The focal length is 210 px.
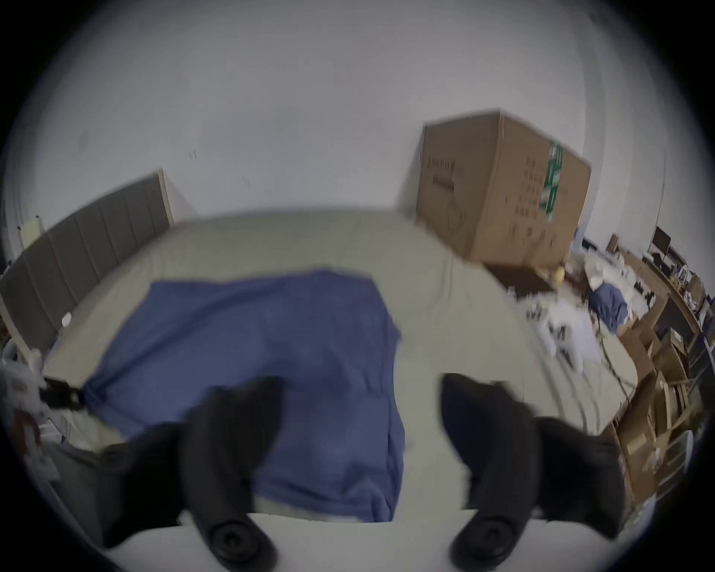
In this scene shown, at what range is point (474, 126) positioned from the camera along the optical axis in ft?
1.541

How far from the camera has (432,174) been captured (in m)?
0.838

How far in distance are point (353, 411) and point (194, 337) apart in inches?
12.50

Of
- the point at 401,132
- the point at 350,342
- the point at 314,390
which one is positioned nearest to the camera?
the point at 314,390

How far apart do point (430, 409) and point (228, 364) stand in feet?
1.032

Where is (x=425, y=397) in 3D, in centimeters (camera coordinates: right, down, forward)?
(9.8, 15.9, 26.9)

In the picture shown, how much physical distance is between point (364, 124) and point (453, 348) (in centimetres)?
103.1

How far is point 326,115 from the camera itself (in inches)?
31.25

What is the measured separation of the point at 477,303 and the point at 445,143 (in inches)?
25.98

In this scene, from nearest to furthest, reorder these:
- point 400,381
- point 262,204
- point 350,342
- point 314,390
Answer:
point 314,390 < point 400,381 < point 350,342 < point 262,204

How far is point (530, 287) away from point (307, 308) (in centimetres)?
65.5

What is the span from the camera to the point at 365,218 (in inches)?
36.09

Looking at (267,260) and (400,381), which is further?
(267,260)

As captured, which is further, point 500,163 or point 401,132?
point 401,132

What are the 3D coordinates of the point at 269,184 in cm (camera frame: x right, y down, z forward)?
(-46.2, -53.7, 97.0)

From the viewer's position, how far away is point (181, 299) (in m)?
0.395

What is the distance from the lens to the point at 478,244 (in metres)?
0.581

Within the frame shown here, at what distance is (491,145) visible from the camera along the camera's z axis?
1.374 ft

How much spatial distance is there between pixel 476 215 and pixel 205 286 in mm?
776

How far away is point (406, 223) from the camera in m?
0.886

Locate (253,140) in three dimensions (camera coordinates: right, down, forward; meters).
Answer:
(-0.521, -0.738, 0.821)

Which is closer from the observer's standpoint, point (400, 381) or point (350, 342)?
point (400, 381)

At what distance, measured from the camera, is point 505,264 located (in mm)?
626
